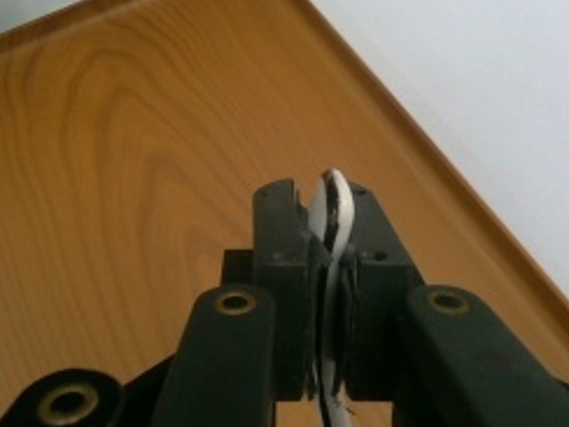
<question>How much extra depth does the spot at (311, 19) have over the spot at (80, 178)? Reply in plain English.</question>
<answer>It's 1.6 in deeper.</answer>
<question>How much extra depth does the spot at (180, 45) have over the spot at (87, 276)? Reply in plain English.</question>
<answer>It's 2.5 in deeper.</answer>
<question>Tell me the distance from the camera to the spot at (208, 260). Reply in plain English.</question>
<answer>I'd say 9.5 in.</answer>
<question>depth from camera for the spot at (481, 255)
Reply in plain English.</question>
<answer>Depth: 9.4 in.</answer>
